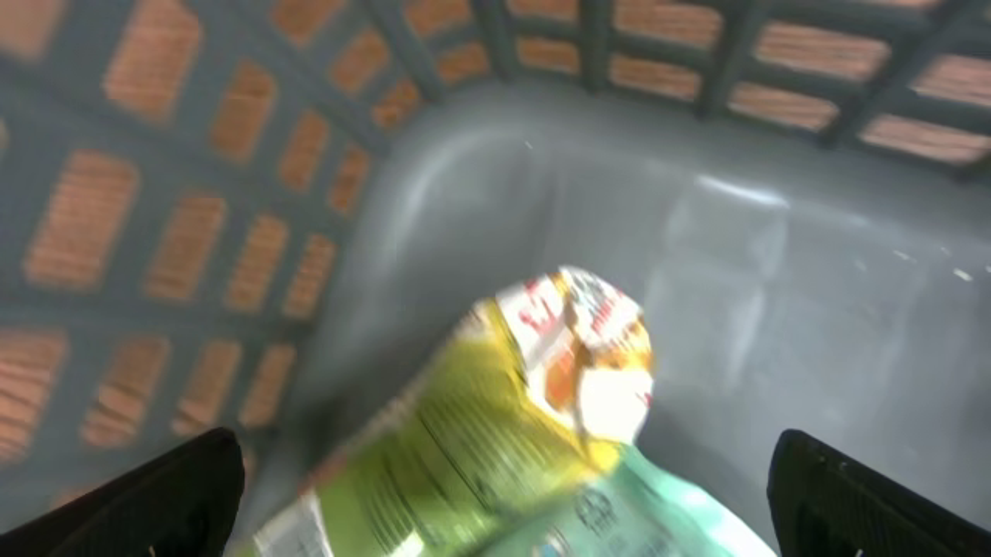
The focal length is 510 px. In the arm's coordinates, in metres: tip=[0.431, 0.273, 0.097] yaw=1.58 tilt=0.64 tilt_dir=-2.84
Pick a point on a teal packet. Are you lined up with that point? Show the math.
Teal packet: pixel (641, 512)
Spot straight below the gripper: (517, 437)
Offset right in the picture ≈ 0.030 m
Offset up in the picture ≈ -0.023 m
Picture right, in the arm's axes = (cos(yaw), sin(yaw)) = (cos(1.58), sin(1.58)) = (-0.009, 1.000)
Picture up, in the arm's axes = (-sin(yaw), cos(yaw)) = (-1.000, -0.009)
Move = offset right × picture right + offset up × picture up = 0.030 × (-0.009, 1.000) + (-0.023) × (-1.000, -0.009) = (0.023, 0.030) m
Target = tip + move = (0.431, 0.273) + (0.023, 0.030) = (0.454, 0.303) m
Distance to move = √(0.023² + 0.030²) = 0.038 m
Lined up (within 0.02 m)? 0.038 ≥ 0.02, so no
